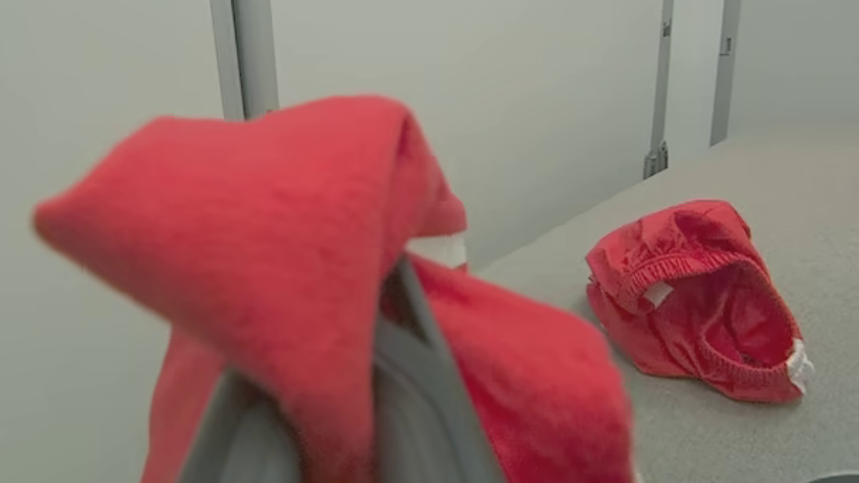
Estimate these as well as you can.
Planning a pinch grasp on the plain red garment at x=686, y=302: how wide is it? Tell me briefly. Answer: It measures about 10.7cm.
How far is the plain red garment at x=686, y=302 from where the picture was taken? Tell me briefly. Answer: That's 48.1cm.
